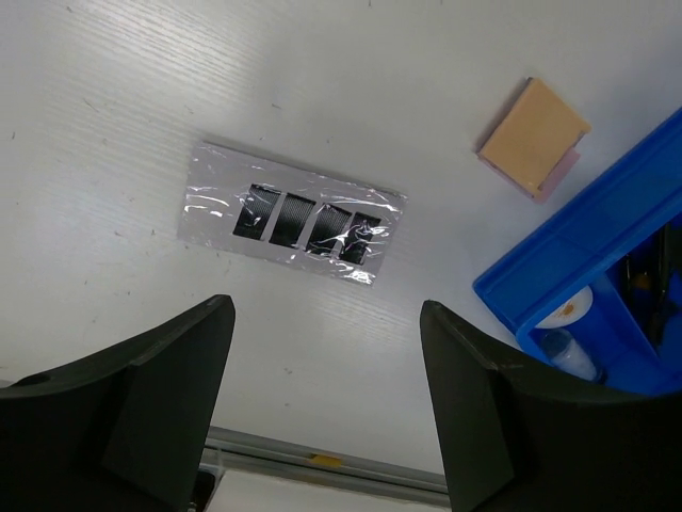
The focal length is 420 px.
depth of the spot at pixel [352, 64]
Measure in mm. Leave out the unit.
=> 303
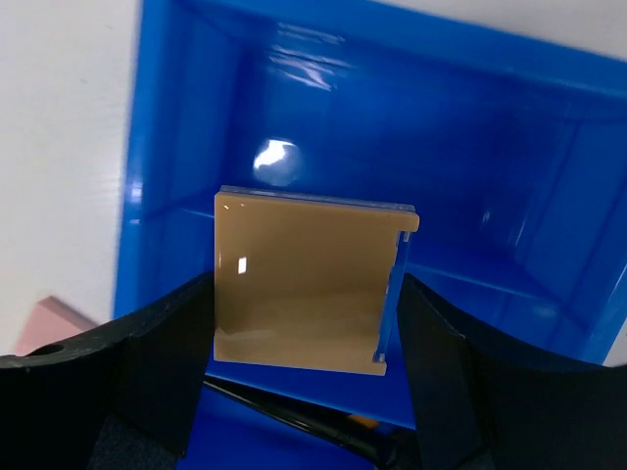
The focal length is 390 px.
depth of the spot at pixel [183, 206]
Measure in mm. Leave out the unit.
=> 183
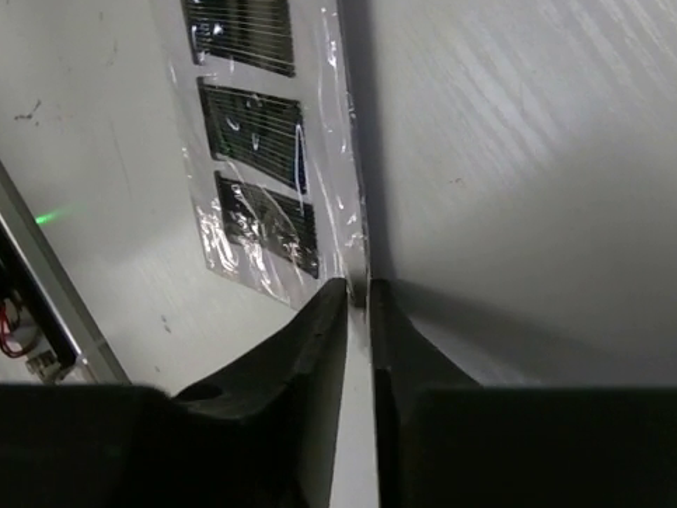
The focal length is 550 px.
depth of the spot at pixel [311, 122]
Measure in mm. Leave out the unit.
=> 136
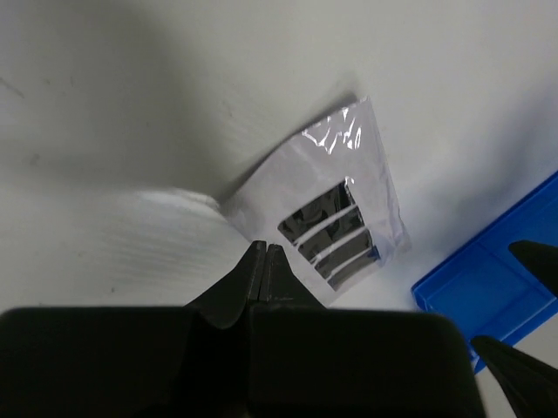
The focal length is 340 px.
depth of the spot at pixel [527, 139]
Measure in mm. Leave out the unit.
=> 270
